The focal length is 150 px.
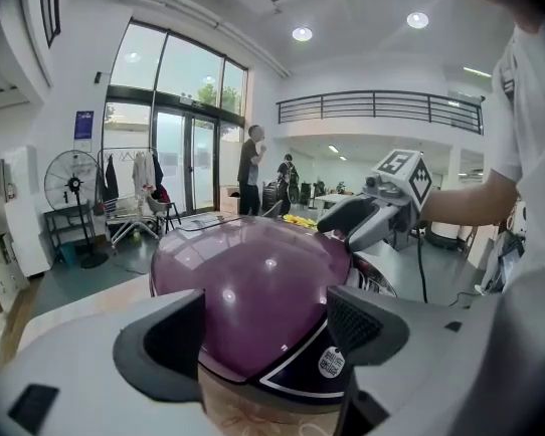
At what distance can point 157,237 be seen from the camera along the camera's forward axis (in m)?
1.997

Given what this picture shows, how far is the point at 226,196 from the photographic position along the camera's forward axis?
148.60 inches

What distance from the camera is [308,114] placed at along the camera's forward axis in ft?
13.624

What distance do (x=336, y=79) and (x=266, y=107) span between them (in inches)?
92.00

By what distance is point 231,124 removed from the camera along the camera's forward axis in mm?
3764

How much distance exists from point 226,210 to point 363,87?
513.3 centimetres

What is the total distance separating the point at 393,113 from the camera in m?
2.883

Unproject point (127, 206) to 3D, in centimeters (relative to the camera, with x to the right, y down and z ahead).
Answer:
(-248.7, -18.9, 198.5)

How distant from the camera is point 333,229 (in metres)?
0.260

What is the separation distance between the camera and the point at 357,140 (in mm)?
3935

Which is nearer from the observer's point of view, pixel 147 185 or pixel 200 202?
pixel 147 185

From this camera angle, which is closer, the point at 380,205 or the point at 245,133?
the point at 380,205

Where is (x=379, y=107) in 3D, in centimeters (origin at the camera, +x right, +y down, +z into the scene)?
(288.5, -292.1, 304.0)

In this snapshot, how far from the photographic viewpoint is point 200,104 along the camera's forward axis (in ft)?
9.237

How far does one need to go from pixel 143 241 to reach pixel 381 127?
572.1 centimetres

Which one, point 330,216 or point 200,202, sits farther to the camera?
point 200,202

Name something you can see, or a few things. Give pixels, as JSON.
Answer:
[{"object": "lid", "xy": [250, 288]}]

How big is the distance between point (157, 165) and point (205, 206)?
5.853 feet
